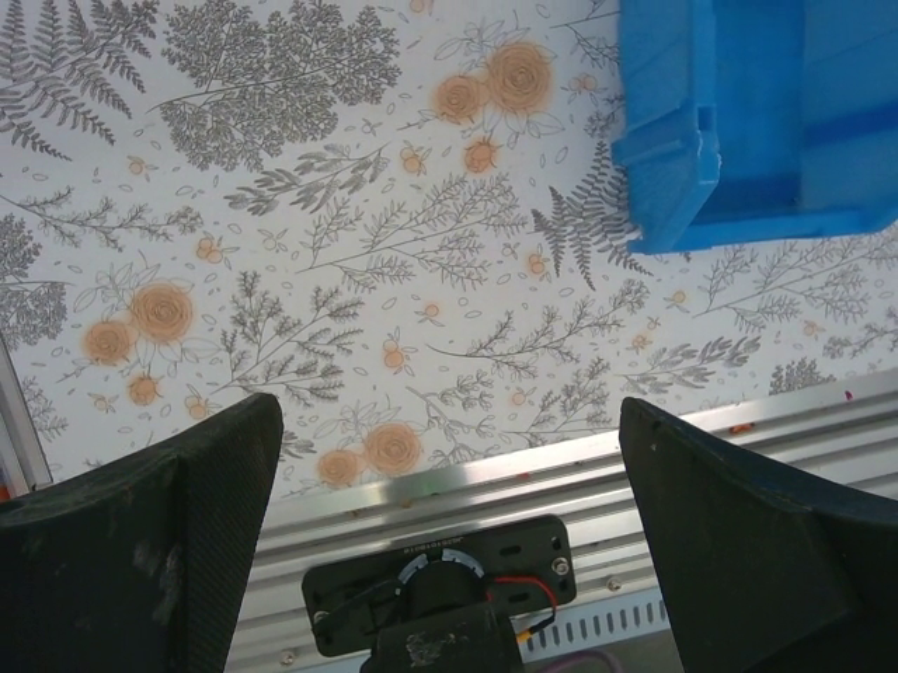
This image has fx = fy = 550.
How far away from the fingertips is the bin near (758, 112), in inches? Roughly is fine. Digits only.
Answer: 14
